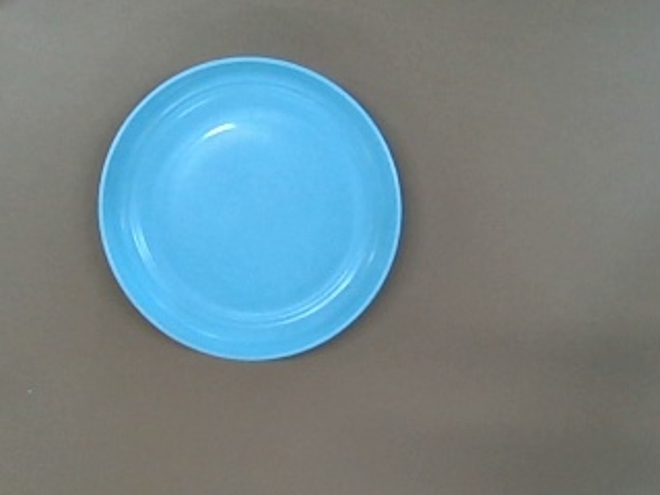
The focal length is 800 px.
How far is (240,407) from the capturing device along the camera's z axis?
0.568m

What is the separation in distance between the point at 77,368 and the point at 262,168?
19.6cm

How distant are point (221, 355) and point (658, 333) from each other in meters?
0.306

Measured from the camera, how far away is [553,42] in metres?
0.538

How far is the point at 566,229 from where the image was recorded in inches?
21.85

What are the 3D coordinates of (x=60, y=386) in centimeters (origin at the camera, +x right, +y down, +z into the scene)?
(-19.4, 10.1, 56.4)

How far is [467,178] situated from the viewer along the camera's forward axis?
1.802 feet

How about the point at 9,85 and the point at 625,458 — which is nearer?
the point at 9,85

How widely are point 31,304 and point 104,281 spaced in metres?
0.055

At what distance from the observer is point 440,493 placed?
57.9 cm

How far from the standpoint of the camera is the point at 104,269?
0.553 metres

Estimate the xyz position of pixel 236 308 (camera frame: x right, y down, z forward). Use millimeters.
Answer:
(-65, 42, 551)

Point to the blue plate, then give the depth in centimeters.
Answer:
(248, 211), 54.4 centimeters

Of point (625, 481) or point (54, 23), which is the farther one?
point (625, 481)

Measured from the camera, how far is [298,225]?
0.546m

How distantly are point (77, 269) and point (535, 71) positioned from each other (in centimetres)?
34.0

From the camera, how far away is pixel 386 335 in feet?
1.846

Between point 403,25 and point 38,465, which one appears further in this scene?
point 38,465
